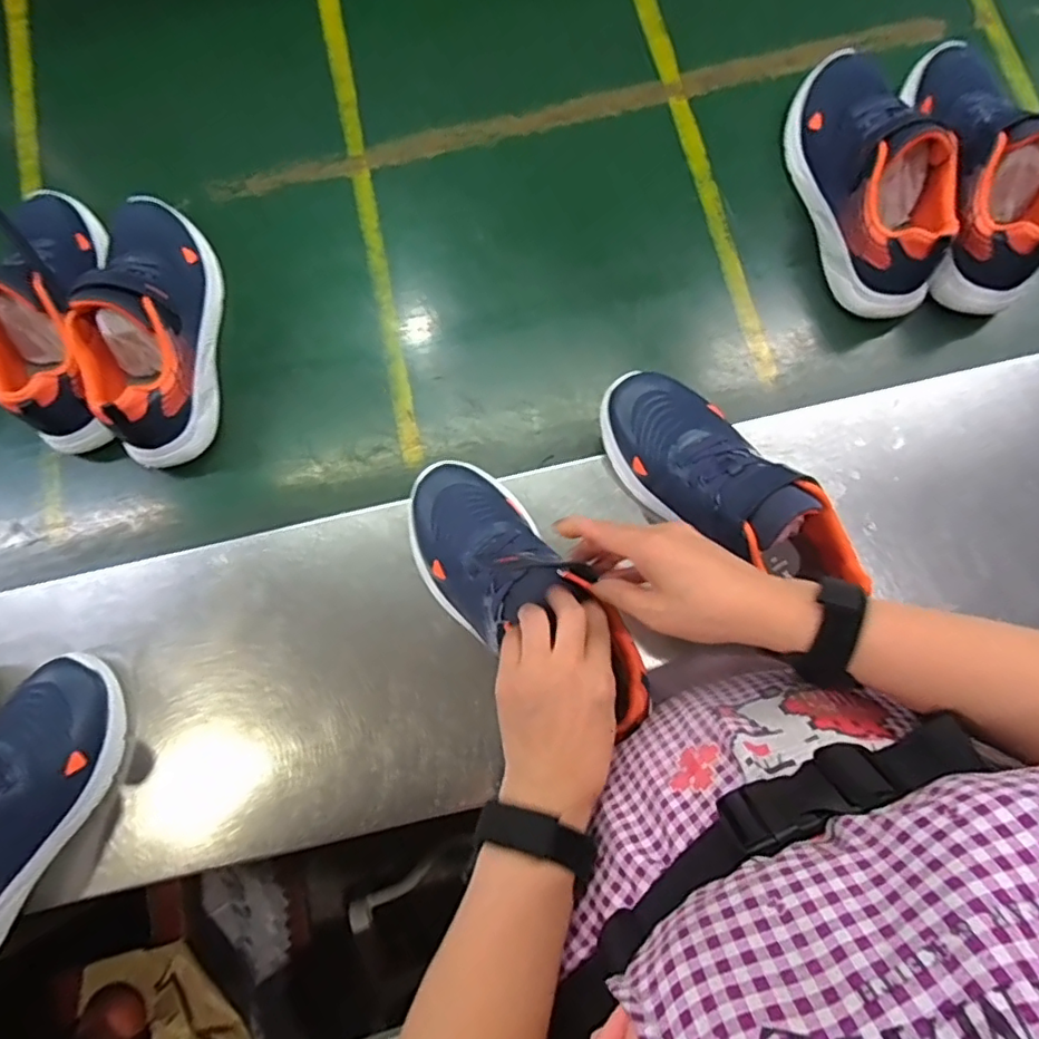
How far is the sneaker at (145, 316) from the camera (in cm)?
58.9
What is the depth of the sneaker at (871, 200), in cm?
59.8
